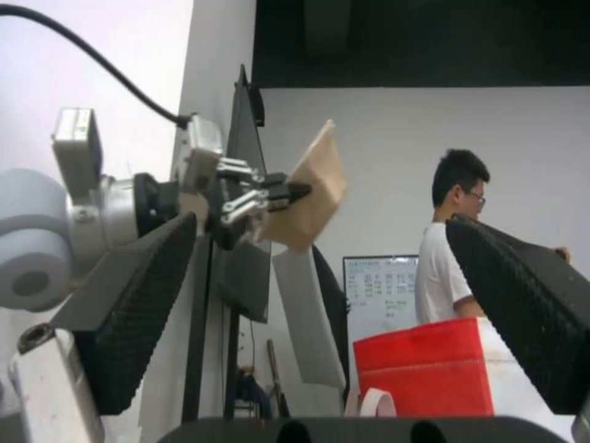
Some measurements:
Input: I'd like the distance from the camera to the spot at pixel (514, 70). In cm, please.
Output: Around 312.9 centimetres.
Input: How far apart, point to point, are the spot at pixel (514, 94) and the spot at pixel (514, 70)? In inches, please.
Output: 7.6 inches or so.
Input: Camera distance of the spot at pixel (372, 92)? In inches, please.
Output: That's 130.4 inches.
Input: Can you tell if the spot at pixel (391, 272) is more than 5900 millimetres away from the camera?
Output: no
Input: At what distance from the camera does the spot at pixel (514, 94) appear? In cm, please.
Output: That's 321.4 centimetres.
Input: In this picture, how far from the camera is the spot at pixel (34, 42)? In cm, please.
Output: Around 107.7 centimetres.
